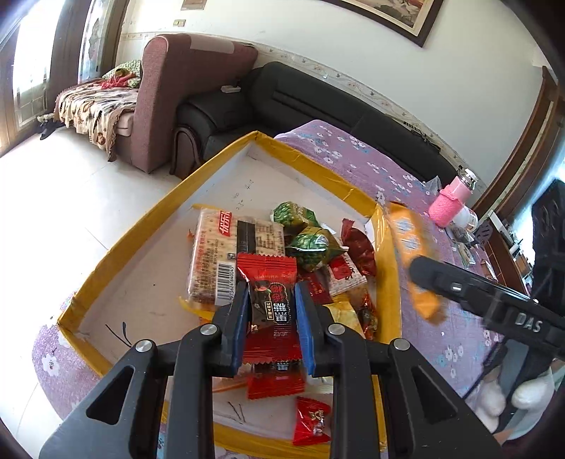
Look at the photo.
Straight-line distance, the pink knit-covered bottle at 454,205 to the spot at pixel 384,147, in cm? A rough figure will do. approximately 107 centimeters
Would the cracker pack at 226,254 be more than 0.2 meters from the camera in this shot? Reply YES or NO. NO
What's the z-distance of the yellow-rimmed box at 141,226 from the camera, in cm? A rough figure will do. approximately 13 centimeters
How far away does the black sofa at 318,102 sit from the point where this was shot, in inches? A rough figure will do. approximately 51 inches
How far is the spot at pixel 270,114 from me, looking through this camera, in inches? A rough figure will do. approximately 54 inches
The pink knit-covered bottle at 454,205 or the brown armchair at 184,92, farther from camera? the brown armchair
